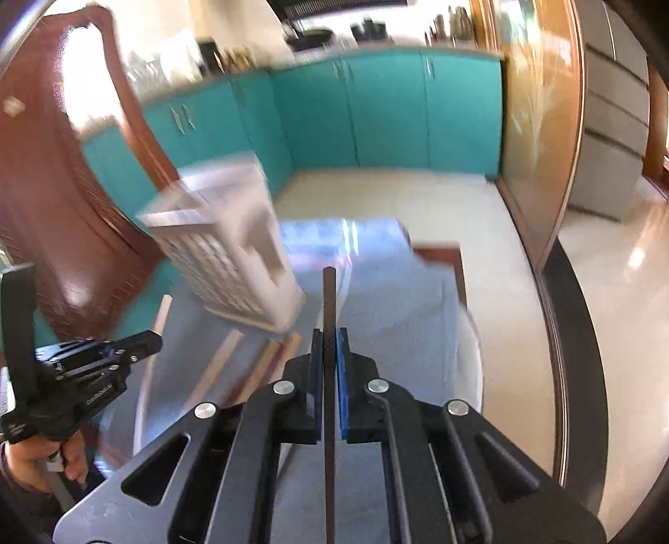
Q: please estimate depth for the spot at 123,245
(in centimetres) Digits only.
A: 25.5
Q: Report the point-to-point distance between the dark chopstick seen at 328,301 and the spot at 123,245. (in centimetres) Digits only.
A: 29.8
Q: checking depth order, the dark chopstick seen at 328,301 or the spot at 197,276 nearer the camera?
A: dark chopstick seen at 328,301
